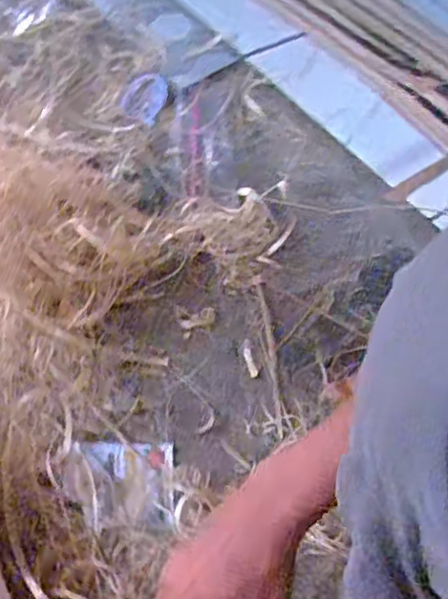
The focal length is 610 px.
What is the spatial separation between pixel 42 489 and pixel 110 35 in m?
0.684

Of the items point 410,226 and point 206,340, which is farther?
point 410,226

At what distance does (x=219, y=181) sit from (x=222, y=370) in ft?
0.941

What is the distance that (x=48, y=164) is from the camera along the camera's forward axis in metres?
0.788

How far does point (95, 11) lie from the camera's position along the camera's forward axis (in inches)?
40.27

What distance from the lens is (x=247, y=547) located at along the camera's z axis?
1.325 feet

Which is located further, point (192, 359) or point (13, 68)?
point (13, 68)

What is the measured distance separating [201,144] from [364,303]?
33.0cm

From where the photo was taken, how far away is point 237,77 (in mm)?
933

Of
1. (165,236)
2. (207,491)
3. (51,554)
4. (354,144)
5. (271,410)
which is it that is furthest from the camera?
(354,144)

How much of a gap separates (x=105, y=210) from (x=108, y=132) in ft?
0.608

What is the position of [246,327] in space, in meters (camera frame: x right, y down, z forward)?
(0.027, 0.034, 0.746)

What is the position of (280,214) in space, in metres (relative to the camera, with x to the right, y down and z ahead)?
(0.072, -0.110, 0.808)

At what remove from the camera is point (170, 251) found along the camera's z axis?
0.763 m

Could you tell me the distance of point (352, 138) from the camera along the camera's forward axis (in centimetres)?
88.7

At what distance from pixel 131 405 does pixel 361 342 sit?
279mm

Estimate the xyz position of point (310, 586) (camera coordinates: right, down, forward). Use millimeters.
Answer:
(82, 272, 592)

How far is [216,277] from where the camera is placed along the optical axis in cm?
77.5

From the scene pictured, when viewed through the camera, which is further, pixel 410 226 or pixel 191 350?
pixel 410 226

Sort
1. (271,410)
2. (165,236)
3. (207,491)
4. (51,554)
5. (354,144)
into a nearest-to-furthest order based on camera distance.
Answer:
(51,554), (207,491), (271,410), (165,236), (354,144)

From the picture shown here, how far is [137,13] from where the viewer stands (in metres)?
1.018

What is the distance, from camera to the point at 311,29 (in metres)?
0.979

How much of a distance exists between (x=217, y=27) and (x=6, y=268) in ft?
1.976
